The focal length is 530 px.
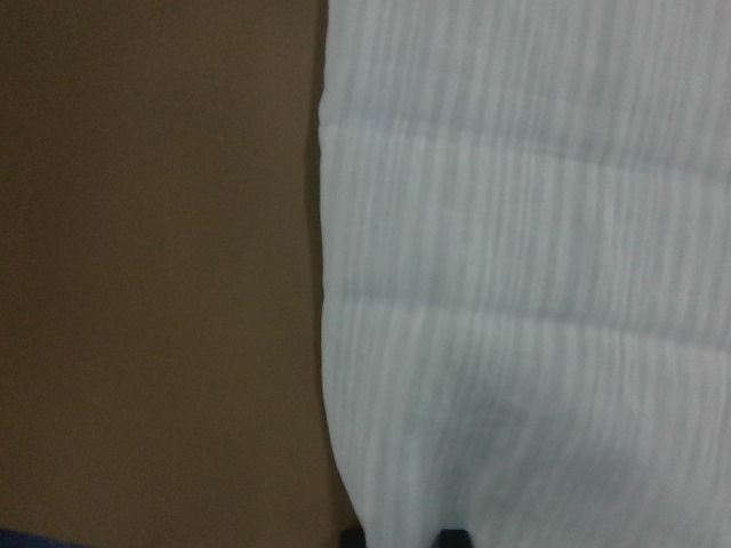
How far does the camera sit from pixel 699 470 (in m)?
0.142

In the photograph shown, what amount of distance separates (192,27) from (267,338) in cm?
8.5

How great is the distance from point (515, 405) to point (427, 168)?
0.066 meters

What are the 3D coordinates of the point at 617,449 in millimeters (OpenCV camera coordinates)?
(66, 45, 140)

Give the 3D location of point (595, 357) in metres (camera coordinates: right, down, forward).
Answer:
(0.060, 0.021, 0.140)

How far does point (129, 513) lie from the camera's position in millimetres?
152

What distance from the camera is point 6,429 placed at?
0.495ft

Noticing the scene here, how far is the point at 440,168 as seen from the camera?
138 mm

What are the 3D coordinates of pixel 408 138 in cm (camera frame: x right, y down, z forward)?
(1.1, -3.6, 13.8)

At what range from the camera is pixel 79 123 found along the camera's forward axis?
14.2 centimetres

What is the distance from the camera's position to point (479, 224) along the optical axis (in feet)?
0.456

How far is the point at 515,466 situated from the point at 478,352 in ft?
0.109

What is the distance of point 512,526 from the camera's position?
0.473 ft

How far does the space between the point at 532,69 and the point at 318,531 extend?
0.139 metres

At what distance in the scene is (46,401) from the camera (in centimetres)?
15.0

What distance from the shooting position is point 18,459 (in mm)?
152

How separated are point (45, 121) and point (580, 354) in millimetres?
156

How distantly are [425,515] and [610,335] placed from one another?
0.069 metres
